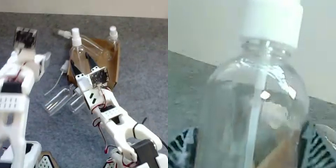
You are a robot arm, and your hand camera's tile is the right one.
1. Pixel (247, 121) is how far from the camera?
5.1 inches
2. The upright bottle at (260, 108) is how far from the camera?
5.1 inches
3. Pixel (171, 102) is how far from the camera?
14.9 inches
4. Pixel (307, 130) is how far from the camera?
5.3 inches
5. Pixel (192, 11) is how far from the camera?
18.5 inches
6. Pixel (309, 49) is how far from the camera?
16.0 inches
